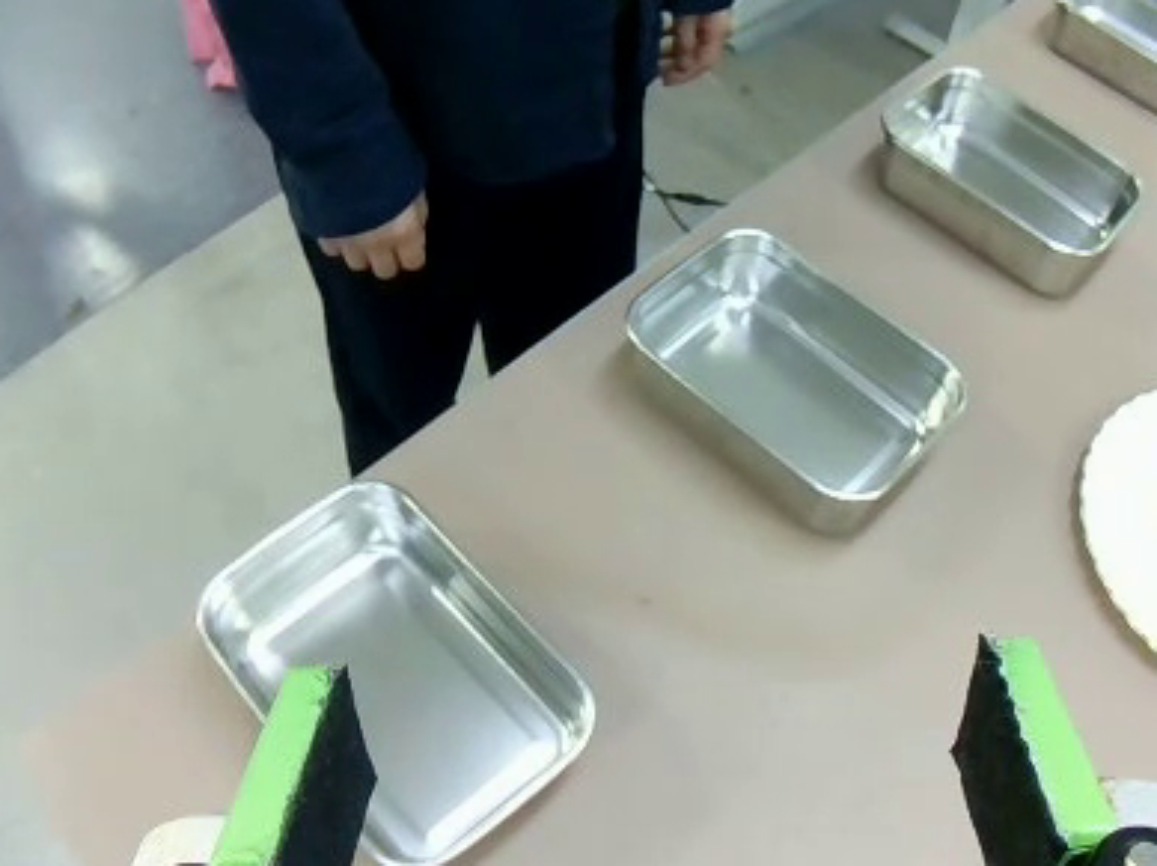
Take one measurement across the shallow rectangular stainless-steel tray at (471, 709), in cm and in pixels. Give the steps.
True span ≈ 19.2 cm
Edge pixels: (284, 529), (512, 811)
Apparent span = √((512 - 284)² + (811 - 529)²) = 363 px
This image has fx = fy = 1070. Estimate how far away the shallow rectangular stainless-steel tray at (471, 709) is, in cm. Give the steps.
Distance from the camera = focal length · true span / apparent span = 1070 · 19.2 / 363 = 56.6 cm
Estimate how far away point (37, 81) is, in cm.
228.3
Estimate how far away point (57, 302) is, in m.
1.86
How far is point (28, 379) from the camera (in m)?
1.78
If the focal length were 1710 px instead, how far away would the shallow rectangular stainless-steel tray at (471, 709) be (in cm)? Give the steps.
Distance from the camera = focal length · true span / apparent span = 1710 · 19.2 / 363 = 90.4 cm
